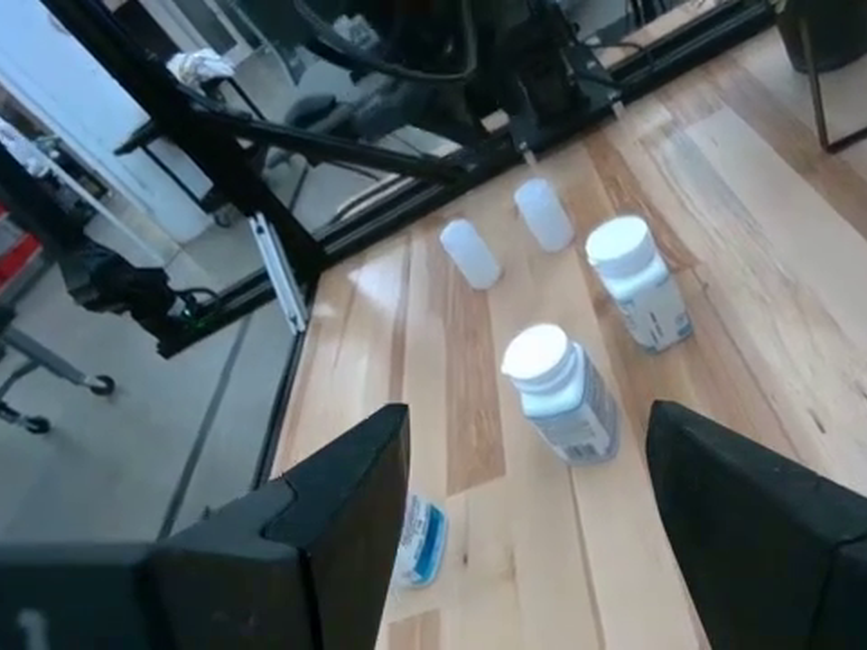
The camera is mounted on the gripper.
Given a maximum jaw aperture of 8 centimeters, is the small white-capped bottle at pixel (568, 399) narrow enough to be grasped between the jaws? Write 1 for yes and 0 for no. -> 1
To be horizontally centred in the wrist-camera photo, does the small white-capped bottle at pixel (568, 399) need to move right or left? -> Left.
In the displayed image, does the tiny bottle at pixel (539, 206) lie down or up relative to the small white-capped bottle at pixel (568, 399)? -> Up.
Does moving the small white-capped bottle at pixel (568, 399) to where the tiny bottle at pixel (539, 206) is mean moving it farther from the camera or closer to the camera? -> Farther.
